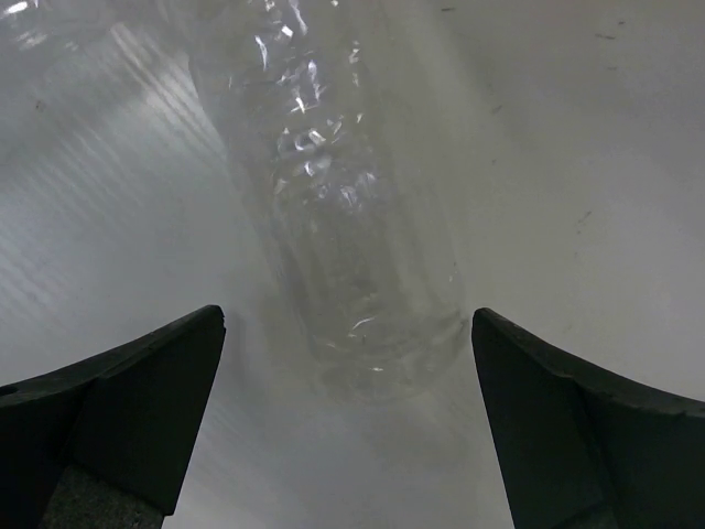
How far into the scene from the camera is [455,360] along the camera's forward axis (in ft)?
0.663

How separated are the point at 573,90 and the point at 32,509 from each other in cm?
23.3

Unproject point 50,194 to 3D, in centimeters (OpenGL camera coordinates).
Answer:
(-11.1, 2.4, -15.2)

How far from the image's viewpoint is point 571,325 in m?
0.216

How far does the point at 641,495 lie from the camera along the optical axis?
0.202 feet

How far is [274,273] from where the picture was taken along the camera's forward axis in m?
0.176

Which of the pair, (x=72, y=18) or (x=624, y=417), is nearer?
(x=624, y=417)

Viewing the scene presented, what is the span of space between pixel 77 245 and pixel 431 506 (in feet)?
0.636

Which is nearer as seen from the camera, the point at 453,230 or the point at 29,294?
the point at 29,294

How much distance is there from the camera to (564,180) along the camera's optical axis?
0.204 m

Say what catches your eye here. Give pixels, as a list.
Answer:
- clear bottle (342,220)

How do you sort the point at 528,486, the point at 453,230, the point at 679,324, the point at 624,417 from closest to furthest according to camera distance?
the point at 624,417 → the point at 528,486 → the point at 453,230 → the point at 679,324

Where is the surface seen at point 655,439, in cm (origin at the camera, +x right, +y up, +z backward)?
(3.8, -2.3, -5.5)

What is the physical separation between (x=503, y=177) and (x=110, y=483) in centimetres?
17.9

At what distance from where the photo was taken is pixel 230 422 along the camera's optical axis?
0.179 metres

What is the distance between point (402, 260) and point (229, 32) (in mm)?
112

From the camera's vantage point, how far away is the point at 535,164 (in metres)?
0.199

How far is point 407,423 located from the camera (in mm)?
200
